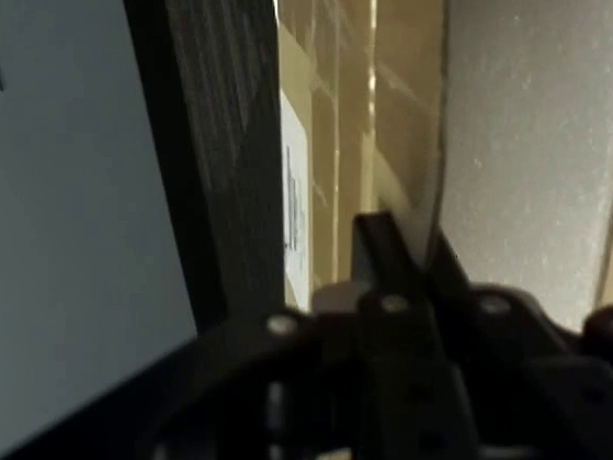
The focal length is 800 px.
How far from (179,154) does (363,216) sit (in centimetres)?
158.7

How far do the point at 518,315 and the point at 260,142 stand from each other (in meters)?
1.538

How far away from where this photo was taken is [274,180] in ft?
5.519

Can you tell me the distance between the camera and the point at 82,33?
56.89 inches

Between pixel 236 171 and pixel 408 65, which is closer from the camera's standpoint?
pixel 408 65

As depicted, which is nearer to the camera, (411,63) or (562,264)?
(411,63)

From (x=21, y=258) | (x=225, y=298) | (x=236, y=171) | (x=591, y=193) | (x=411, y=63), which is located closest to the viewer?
(x=411, y=63)

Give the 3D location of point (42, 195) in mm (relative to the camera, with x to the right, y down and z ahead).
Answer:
(-486, -63, 1443)

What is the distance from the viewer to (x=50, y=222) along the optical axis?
146.7 centimetres

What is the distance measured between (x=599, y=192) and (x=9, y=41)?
1.287m

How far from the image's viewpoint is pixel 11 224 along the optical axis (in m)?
1.402

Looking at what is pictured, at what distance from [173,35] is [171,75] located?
84 mm

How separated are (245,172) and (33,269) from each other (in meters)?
0.498

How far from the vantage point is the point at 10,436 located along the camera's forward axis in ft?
4.816

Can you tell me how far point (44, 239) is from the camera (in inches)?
57.66

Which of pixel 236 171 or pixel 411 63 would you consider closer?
pixel 411 63

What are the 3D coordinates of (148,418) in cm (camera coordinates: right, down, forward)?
(-2.0, 2.3, 10.0)

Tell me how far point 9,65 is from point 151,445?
4.508ft

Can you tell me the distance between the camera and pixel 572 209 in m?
0.227

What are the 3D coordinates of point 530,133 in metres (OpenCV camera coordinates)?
(0.057, -0.025, 0.212)

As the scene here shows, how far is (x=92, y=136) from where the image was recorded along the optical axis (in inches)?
59.58

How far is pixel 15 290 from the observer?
1.430 metres

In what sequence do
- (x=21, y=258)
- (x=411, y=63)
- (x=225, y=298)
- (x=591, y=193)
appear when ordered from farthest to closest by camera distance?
(x=225, y=298)
(x=21, y=258)
(x=591, y=193)
(x=411, y=63)
